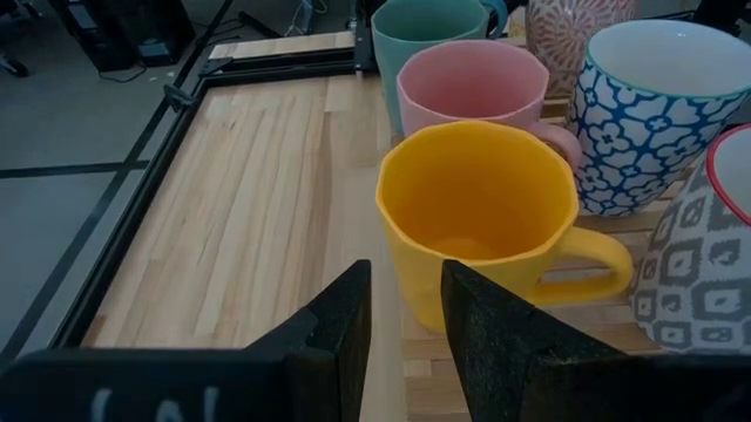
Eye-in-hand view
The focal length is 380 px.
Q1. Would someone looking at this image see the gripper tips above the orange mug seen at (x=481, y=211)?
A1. Nope.

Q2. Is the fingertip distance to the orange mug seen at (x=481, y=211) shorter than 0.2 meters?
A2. yep

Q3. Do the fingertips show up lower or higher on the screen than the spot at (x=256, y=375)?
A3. In the shot, the fingertips appear higher than the spot at (x=256, y=375).

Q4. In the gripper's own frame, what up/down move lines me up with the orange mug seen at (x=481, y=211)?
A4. It's 0.021 meters down in the gripper's frame.

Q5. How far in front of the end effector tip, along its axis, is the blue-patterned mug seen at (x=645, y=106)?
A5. About 0.104 meters.

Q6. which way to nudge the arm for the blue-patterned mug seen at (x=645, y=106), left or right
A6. From what I can see, right.

